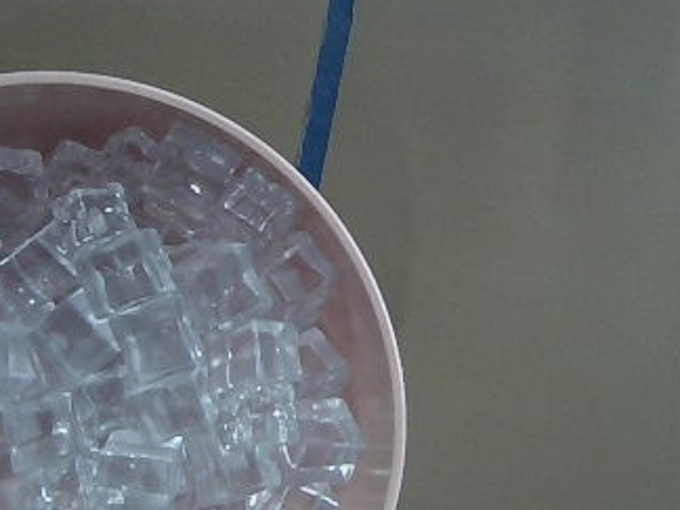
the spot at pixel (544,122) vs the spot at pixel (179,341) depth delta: 2.1 inches
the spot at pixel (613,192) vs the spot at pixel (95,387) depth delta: 2.1 inches
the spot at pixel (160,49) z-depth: 14.3 inches
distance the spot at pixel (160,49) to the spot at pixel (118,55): 0.6 inches
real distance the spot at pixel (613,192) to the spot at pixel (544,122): 1.5 inches
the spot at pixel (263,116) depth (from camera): 14.4 inches
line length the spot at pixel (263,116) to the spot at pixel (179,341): 3.9 inches
